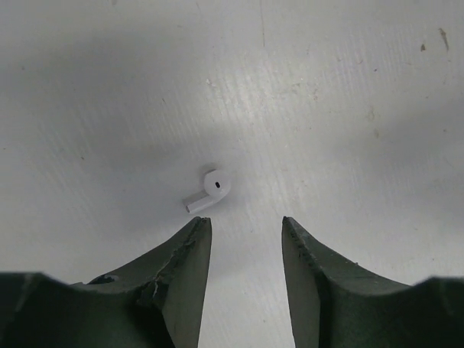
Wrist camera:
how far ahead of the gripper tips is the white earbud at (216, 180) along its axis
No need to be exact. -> Roughly 4 centimeters.
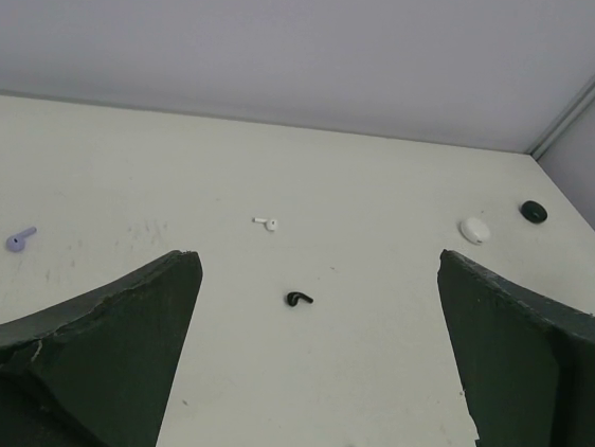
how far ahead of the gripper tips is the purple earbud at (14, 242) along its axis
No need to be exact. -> Roughly 15 centimeters.
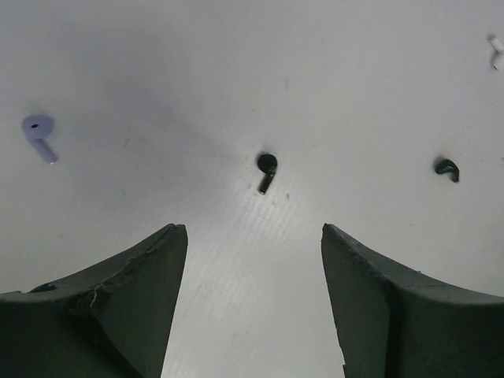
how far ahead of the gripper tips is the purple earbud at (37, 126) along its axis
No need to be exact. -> Roughly 8 centimeters.
